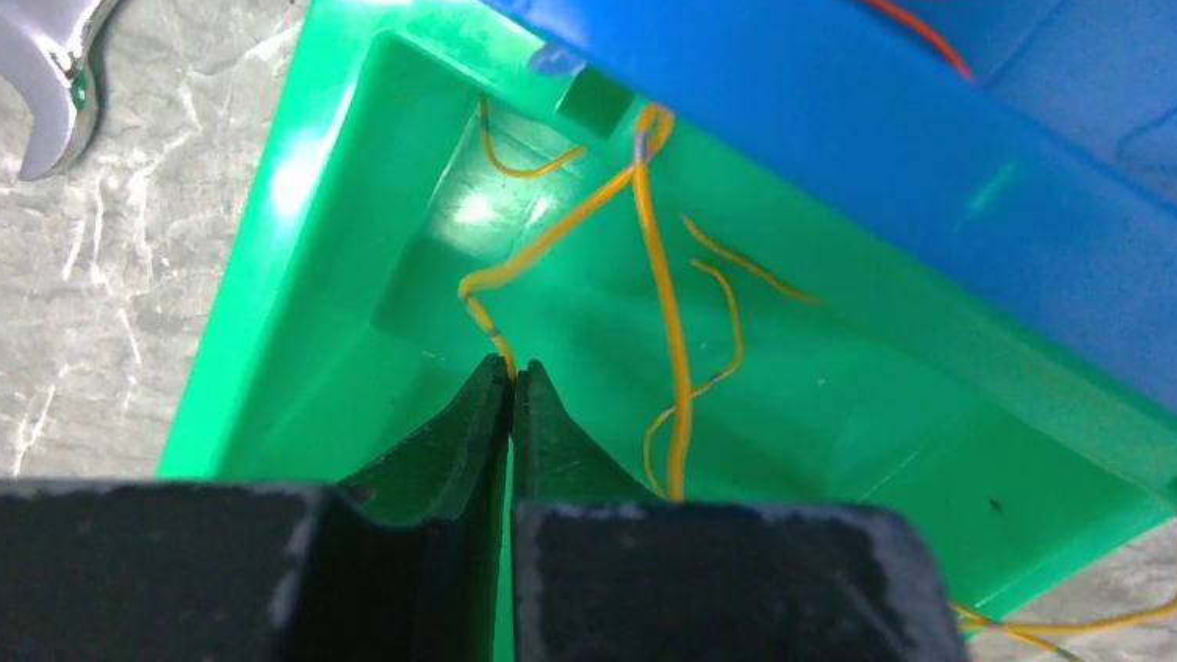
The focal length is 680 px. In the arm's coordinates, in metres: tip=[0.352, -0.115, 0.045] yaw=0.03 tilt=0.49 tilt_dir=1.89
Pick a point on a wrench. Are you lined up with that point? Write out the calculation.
Wrench: at (16, 21)
Going straight down, the gripper lands at: (539, 307)
Gap right in the image ≈ -0.130 m
Gap up in the image ≈ 0.069 m
Image right, in the arm's axes = (cos(yaw), sin(yaw)) = (cos(0.03), sin(0.03)) = (1.000, 0.030)
Image up, in the arm's axes = (-sin(yaw), cos(yaw)) = (-0.030, 1.000)
Move = gap right × image right + gap up × image up = -0.130 × (1.000, 0.030) + 0.069 × (-0.030, 1.000) = (-0.132, 0.065) m
Target = tip + move = (0.352, -0.115) + (-0.132, 0.065) = (0.220, -0.050) m
Length of the move = √((-0.132)² + 0.065²) = 0.147 m
Lined up (within 0.02 m)? 0.147 ≥ 0.02, so no
